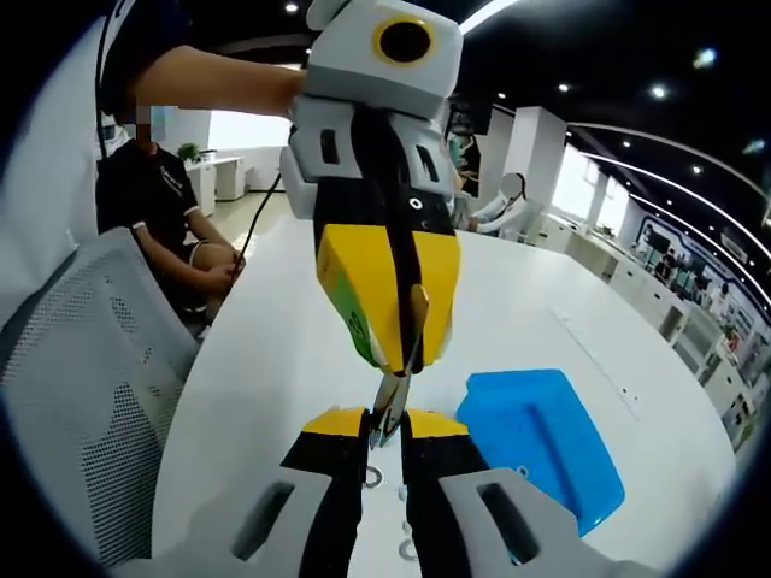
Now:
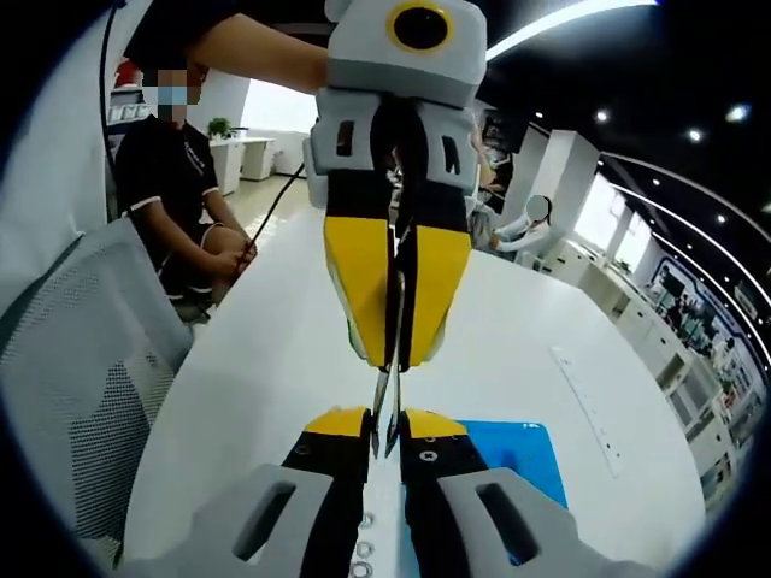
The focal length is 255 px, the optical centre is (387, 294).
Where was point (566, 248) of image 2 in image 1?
[547, 221]
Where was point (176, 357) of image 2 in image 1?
[183, 366]
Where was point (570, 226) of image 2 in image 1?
[547, 200]
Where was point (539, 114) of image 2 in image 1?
[501, 95]
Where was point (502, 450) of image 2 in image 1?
[525, 404]
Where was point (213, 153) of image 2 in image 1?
[189, 174]
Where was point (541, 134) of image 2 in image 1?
[505, 114]
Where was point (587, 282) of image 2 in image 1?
[574, 249]
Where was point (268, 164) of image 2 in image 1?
[241, 183]
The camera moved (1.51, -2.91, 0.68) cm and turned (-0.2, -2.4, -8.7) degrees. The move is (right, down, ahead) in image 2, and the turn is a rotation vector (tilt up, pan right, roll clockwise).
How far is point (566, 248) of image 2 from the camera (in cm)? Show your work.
In image 1: (547, 221)
Lens distortion: too large to triangulate
Depth by eye ~ 289.4 cm
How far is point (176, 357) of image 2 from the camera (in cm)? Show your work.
In image 1: (183, 366)
Lens distortion: too large to triangulate
Depth by eye ~ 20.5 cm
